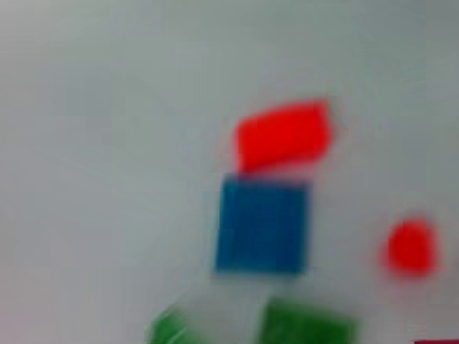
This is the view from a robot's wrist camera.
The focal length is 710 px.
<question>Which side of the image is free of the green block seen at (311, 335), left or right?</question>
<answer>left</answer>
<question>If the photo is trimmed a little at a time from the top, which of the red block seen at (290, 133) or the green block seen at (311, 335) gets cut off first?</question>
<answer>the red block</answer>
